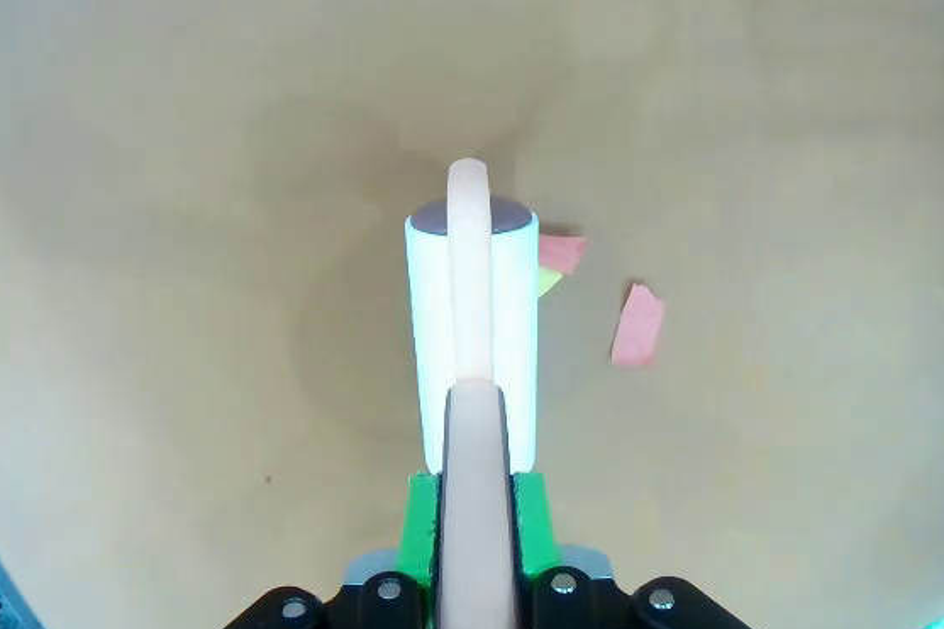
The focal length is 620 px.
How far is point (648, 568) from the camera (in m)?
0.332
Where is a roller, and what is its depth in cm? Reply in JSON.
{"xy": [472, 321], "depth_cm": 16.4}
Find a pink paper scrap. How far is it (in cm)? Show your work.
Pixel: (639, 326)
Edges: (629, 365), (648, 287)
Size in pixels = √((648 - 629)² + (365 - 287)²) = 80 px
Actual size ≈ 3.6 cm
Depth = focal length · actual size / size in pixels = 620 · 3.6 / 80 = 27.9 cm
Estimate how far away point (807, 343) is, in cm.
28.2
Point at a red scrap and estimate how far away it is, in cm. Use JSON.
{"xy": [560, 251], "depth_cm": 24.5}
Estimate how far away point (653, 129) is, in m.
0.229
